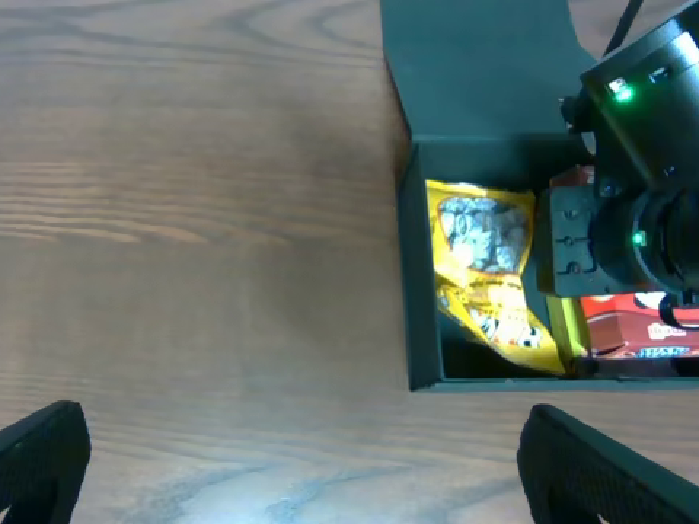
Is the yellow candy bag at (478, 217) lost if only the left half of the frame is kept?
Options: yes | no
yes
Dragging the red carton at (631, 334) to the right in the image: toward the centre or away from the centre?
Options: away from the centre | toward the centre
away from the centre
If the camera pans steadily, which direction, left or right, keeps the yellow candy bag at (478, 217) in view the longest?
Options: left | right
right
